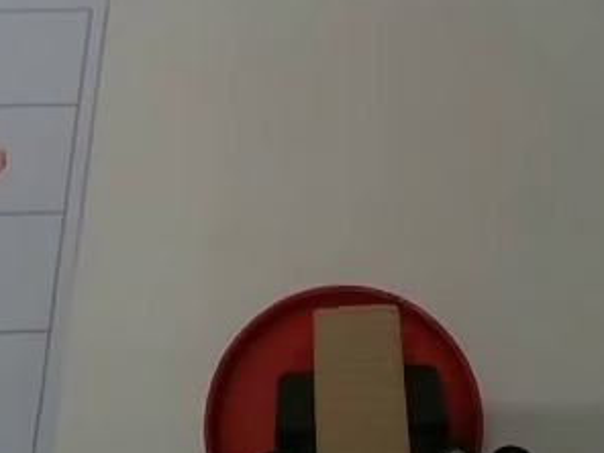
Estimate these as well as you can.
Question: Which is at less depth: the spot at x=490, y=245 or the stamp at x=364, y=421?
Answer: the stamp at x=364, y=421

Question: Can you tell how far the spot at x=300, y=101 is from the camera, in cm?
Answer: 23.5 cm

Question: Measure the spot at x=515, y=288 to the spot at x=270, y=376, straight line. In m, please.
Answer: 0.068 m

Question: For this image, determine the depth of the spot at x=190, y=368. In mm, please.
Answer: 208 mm

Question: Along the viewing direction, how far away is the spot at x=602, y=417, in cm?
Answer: 19.8 cm

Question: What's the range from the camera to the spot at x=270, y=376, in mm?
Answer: 198 mm

